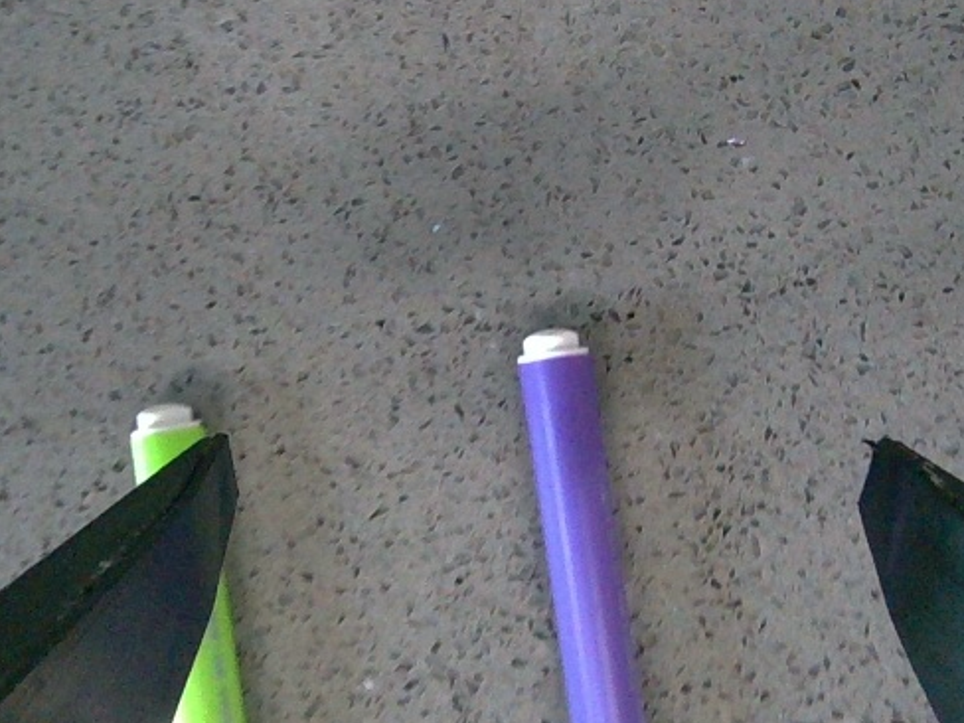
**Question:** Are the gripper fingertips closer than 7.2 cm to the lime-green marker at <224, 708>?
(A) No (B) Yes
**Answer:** A

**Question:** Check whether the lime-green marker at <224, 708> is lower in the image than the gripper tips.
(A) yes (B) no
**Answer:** A

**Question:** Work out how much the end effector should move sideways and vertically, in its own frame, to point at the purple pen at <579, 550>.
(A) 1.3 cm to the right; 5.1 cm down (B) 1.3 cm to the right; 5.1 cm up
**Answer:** A

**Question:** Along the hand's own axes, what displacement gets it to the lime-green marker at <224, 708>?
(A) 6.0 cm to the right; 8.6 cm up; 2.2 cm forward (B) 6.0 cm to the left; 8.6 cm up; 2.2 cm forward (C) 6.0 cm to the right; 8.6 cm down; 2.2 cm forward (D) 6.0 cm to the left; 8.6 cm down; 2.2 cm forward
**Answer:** D

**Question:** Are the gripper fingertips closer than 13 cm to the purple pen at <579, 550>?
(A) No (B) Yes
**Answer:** B

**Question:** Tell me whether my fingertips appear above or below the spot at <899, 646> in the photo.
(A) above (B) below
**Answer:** A

